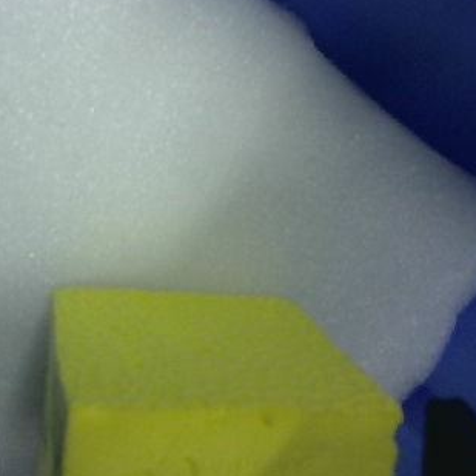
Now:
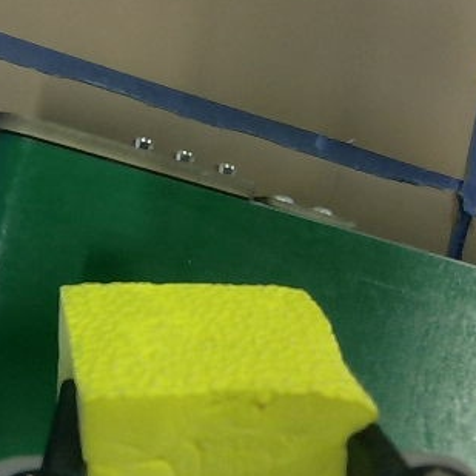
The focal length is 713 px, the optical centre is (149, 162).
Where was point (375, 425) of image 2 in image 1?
on the gripper
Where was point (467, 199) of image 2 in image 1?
out of view
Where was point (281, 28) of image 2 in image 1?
out of view
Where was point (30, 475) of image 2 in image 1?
on the gripper
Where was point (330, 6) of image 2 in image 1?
out of view
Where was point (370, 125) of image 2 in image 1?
out of view
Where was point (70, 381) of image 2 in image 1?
on the gripper
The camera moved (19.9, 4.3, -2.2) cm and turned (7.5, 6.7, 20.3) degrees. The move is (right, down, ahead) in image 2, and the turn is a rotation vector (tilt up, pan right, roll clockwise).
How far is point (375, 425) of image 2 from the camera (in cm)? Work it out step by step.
In image 1: it moves with the camera, so can't triangulate
Estimated depth ≈ 12.8 cm
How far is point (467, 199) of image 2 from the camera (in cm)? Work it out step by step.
In image 1: out of view, so can't triangulate
Estimated depth ≈ 31.9 cm
